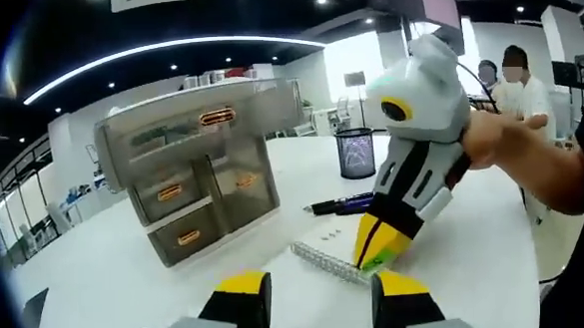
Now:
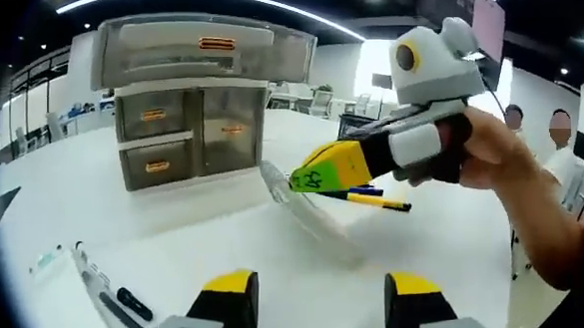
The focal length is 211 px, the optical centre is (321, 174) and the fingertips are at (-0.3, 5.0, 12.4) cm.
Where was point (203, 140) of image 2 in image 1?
[222, 201]
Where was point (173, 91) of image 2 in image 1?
[181, 165]
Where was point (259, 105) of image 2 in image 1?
[262, 152]
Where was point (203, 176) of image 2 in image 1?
[232, 233]
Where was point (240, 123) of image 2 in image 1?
[250, 173]
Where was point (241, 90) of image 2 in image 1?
[241, 143]
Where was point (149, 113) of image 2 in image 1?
[165, 192]
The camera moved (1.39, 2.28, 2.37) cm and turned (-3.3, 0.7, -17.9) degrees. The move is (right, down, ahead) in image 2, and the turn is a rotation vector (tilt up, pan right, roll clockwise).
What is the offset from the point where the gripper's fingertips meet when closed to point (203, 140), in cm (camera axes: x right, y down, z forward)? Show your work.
Match in image 1: (222, 201)
Lens distortion: too large to triangulate
Depth by eye ≈ 25.7 cm
Right of the camera ≈ -16.5 cm
Down from the camera ≈ -4.8 cm
From the fingertips = (right, down, depth) - fingertips = (-16.5, -4.8, 25.7) - (-0.3, 5.0, 12.4) = (-16.2, -9.8, 13.3) cm
Would closing now pinch that exact spot? no
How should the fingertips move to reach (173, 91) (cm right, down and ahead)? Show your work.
Match in image 1: (181, 165)
Lens distortion: too large to triangulate
Depth by eye ≈ 20.1 cm
Right of the camera ≈ -18.7 cm
Down from the camera ≈ -10.5 cm
From the fingertips = (right, down, depth) - fingertips = (-18.7, -10.5, 20.1) - (-0.3, 5.0, 12.4) = (-18.4, -15.5, 7.7) cm
Would closing now pinch that exact spot? no
